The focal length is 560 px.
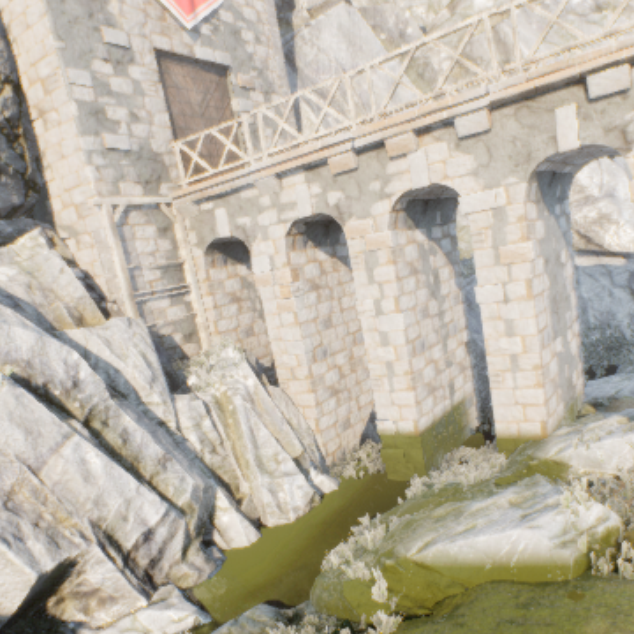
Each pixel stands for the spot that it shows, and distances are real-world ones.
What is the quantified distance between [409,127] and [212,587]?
1013 centimetres

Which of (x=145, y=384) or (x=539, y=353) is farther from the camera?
(x=145, y=384)

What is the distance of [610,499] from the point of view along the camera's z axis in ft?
28.1

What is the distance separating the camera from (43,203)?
1602cm

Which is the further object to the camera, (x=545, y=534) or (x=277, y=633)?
(x=277, y=633)

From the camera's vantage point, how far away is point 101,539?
1000 centimetres

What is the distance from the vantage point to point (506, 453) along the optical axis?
40.0ft

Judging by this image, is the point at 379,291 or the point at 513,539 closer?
the point at 513,539

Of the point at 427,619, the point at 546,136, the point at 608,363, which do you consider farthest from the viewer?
the point at 608,363

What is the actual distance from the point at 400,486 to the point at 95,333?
8109mm

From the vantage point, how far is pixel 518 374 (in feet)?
38.5

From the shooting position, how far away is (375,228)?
43.1ft

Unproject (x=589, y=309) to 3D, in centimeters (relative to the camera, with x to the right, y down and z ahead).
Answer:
(1042, -20, 2147)

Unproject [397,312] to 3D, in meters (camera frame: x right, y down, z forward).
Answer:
(1.88, -0.03, 13.17)

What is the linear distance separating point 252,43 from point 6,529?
17080 mm

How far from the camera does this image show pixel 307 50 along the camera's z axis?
25172 millimetres

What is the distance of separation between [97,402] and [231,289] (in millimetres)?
6670

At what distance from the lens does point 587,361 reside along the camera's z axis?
19596 millimetres

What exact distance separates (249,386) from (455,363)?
5669mm

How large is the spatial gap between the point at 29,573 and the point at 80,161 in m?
10.0

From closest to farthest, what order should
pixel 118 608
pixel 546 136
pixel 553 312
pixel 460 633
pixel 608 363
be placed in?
pixel 460 633 → pixel 118 608 → pixel 546 136 → pixel 553 312 → pixel 608 363

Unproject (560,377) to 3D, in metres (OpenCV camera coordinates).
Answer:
(5.64, 1.45, 12.77)

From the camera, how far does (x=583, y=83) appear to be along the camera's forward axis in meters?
10.3
